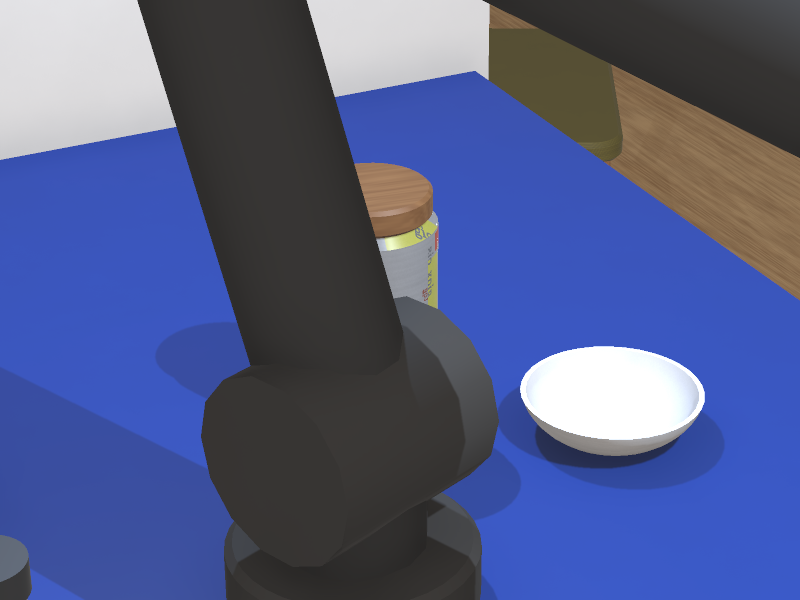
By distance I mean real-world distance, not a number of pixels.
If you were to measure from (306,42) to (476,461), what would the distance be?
215mm

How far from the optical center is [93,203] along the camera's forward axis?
140.8 centimetres

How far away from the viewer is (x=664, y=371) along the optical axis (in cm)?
116.0

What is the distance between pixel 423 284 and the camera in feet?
3.511

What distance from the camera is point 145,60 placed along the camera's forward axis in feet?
4.891

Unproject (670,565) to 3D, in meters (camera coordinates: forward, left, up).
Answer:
(1.029, -0.135, -0.132)

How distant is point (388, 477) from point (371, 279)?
0.292ft

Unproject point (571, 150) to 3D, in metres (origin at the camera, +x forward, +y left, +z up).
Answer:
(1.483, -0.123, 0.107)

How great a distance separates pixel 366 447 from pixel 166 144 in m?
0.634

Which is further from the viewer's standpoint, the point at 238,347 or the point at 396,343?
the point at 238,347

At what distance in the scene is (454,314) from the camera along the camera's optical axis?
4.146ft

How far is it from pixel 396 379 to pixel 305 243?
0.248ft

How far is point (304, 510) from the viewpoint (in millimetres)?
923

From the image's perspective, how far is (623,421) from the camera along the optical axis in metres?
1.144

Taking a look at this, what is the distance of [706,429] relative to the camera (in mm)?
1143

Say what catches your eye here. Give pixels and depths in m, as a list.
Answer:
- bowl [612,399]: 1.164 m

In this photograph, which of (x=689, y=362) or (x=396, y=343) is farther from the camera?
(x=689, y=362)

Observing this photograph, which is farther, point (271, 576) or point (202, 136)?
point (271, 576)
